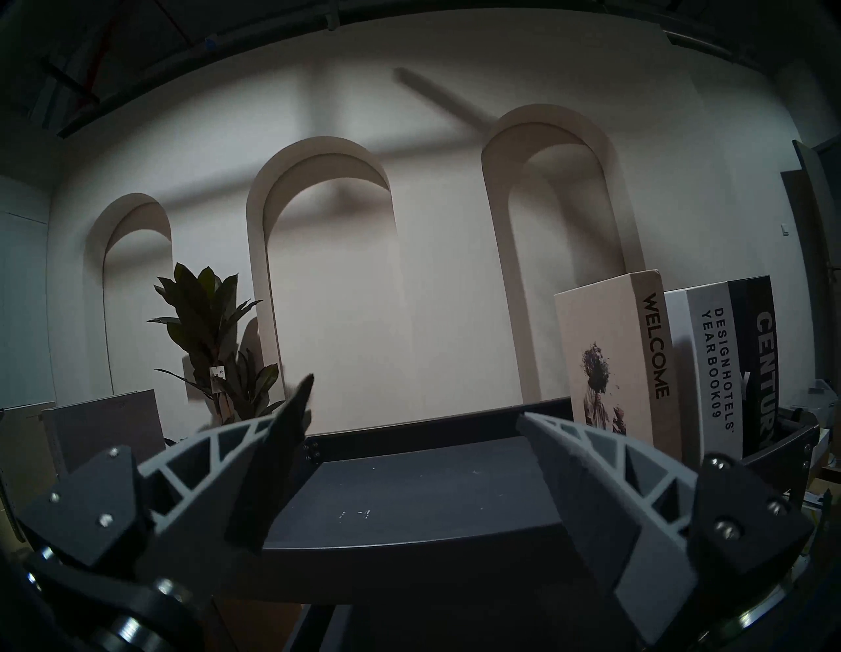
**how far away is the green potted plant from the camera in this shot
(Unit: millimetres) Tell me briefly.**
About 1407 mm from the camera.

